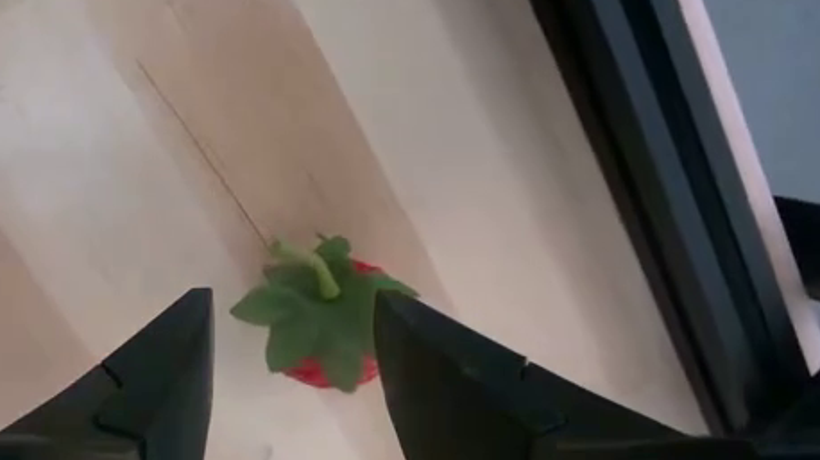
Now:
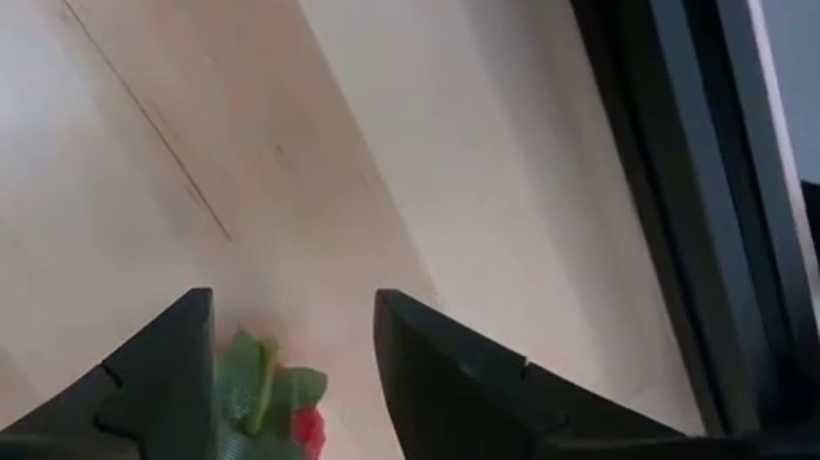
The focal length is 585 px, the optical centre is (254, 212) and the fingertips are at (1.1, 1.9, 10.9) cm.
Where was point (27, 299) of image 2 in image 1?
[102, 298]
